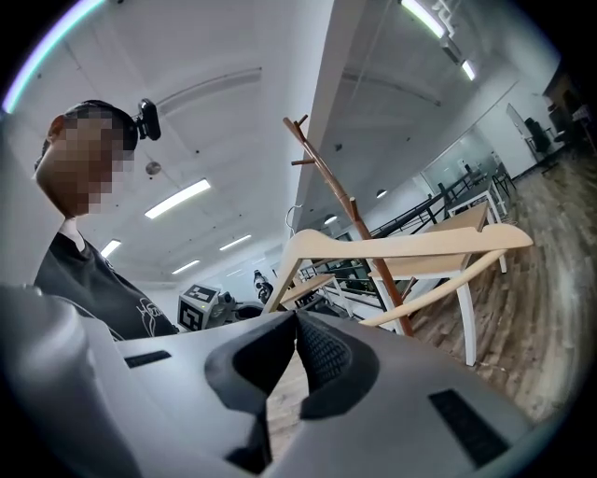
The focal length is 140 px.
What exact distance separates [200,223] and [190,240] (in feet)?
2.95

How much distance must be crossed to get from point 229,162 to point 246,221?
7.379ft

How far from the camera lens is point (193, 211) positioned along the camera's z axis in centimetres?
293.7

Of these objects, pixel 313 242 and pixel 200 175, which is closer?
pixel 313 242

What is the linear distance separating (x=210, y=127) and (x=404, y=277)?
2993mm

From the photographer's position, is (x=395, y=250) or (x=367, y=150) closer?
(x=395, y=250)

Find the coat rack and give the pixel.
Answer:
(347, 202)

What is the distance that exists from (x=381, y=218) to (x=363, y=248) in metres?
6.94

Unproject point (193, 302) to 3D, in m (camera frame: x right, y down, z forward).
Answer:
(-0.184, 0.110, 0.201)

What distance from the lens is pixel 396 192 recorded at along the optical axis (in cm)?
523.5

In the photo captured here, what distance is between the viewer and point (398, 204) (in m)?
5.29

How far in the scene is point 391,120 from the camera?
2381 mm

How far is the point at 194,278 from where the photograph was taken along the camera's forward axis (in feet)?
15.45

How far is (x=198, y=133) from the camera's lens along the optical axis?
162.5 cm

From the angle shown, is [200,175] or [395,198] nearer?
[200,175]

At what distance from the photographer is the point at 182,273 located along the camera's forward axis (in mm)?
4672

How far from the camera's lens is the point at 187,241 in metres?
3.77

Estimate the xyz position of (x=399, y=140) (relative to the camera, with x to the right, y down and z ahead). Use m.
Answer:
(2.883, -2.816, 3.017)
